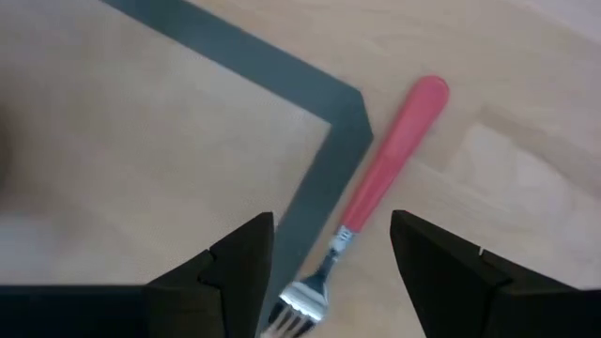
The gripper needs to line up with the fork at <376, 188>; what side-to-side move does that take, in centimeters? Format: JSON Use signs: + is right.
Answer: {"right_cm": 3.2}
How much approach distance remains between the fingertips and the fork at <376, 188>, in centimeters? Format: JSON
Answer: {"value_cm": 6.6}
